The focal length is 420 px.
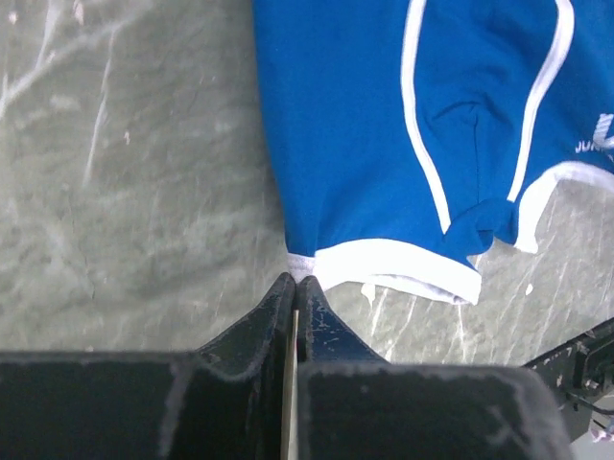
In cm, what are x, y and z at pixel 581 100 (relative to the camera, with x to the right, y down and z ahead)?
(17.9, -8.5, 26.3)

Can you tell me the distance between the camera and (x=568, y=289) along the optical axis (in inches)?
14.91

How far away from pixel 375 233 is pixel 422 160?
0.05 m

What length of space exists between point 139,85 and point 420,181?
6.02 inches

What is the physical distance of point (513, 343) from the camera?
1.132 feet

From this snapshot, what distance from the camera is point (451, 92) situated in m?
0.24

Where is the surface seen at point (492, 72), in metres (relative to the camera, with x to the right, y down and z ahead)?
(0.113, -0.096, 0.249)

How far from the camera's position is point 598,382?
425 mm

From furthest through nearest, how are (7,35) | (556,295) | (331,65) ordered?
(556,295)
(331,65)
(7,35)

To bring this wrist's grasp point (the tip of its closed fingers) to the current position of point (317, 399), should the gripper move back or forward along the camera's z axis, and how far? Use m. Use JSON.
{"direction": "back", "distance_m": 0.117}

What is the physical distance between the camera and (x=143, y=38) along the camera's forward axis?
6.32 inches

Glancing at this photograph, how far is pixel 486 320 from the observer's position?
31.8cm

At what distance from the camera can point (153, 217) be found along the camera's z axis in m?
0.17

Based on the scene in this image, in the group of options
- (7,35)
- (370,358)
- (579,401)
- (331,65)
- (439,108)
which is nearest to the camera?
(370,358)

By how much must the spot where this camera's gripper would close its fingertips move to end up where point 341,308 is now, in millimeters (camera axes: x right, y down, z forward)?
(22, 27, 89)

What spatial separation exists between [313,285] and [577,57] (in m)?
0.24

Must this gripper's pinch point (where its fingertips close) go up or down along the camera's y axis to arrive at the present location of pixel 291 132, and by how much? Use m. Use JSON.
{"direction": "up", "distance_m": 0.062}

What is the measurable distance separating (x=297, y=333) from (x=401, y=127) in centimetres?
16.6

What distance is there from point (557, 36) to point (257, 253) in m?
0.22

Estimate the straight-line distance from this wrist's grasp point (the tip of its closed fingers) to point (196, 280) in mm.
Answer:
63

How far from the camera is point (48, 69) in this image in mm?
147

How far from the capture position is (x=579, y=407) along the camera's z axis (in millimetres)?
432

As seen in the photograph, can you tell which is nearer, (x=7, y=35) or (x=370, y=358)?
(x=370, y=358)

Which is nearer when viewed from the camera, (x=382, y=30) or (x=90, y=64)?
(x=90, y=64)

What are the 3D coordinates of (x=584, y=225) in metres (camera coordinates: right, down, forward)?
(0.255, -0.004, 0.372)

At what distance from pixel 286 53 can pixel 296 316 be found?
0.415 feet

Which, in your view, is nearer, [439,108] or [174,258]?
[174,258]
